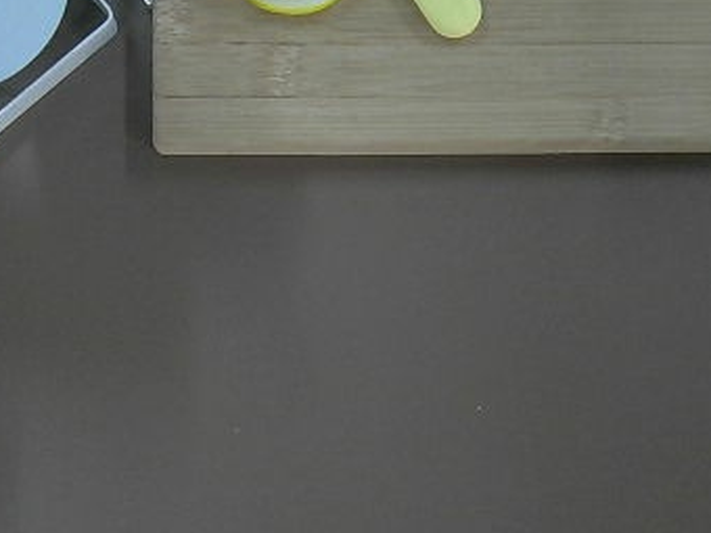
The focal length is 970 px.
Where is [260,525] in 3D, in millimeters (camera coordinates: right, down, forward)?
(-38, 105, 389)

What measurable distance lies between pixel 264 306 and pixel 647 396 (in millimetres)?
161

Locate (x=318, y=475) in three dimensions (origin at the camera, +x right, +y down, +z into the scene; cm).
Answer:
(-1.5, 8.5, 39.3)

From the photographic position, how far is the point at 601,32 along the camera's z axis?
0.415 meters

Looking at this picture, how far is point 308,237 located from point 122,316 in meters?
0.084

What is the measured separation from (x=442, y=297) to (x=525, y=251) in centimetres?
4.0

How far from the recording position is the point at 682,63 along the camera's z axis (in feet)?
1.367

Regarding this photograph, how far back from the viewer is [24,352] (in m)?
0.388

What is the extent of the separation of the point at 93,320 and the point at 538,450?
0.190 meters

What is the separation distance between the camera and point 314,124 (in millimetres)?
399

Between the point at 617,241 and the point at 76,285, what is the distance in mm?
225

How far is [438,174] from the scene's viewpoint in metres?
0.413

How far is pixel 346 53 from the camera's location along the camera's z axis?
40.4cm

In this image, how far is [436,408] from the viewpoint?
401mm

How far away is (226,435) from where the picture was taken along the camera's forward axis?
0.392 meters

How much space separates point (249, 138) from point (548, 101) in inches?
4.86

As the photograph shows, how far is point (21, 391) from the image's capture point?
386 millimetres

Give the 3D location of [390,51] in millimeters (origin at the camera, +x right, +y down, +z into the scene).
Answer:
(14, -88, 406)
